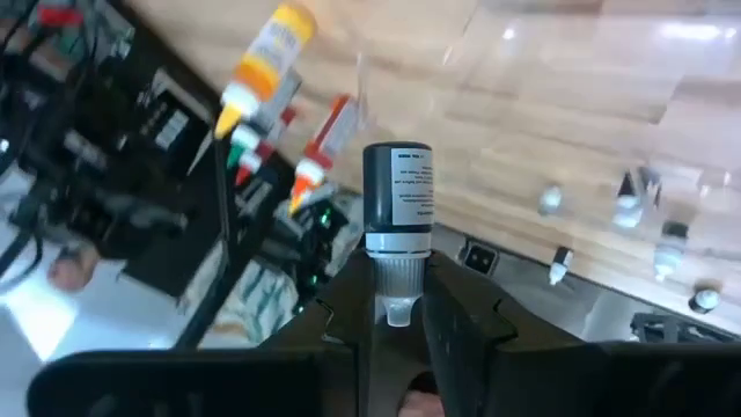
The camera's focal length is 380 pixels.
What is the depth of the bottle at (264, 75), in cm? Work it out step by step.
True size ≈ 3.3 cm
Edges: (241, 60), (278, 85)
Size in pixels = √((278 − 241)² + (85 − 60)²) = 45 px
Distance from the camera = focal length × true size ÷ size in pixels = 380 × 3.3 ÷ 45 = 27.9 cm
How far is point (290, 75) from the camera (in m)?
0.408
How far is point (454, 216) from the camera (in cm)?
57.6
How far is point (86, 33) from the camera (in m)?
0.475
